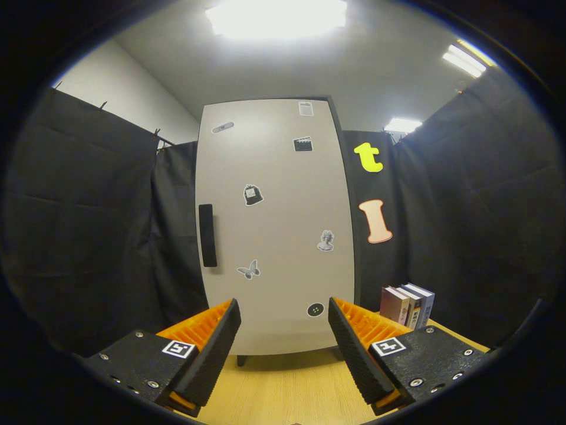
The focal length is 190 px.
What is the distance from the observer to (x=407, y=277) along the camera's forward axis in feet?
2.835

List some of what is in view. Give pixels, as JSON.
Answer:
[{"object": "light wooden table", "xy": [288, 389]}, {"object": "tall pale cabinet", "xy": [276, 230]}, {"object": "dark vertical handle", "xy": [207, 235]}]

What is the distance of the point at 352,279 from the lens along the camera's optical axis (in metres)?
0.351

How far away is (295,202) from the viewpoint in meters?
0.362

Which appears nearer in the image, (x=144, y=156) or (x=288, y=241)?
(x=288, y=241)

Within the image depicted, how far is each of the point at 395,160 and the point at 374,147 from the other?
17.3 cm

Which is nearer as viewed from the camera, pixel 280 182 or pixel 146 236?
pixel 280 182

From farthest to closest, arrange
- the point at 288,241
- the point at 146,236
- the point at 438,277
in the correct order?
the point at 146,236 → the point at 438,277 → the point at 288,241

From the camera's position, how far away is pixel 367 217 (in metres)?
0.992

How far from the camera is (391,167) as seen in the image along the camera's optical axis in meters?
1.058

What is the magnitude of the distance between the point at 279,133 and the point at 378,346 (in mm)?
418

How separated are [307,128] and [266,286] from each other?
38.5cm

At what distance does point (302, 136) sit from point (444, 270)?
3.060ft

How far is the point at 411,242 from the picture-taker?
88.7 centimetres

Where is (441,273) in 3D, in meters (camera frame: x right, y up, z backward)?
(0.781, -0.333, -0.662)

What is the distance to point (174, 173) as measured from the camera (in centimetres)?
108.3

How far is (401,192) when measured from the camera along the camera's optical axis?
3.282ft

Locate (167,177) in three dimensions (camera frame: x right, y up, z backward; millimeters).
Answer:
(-732, 257, -1051)
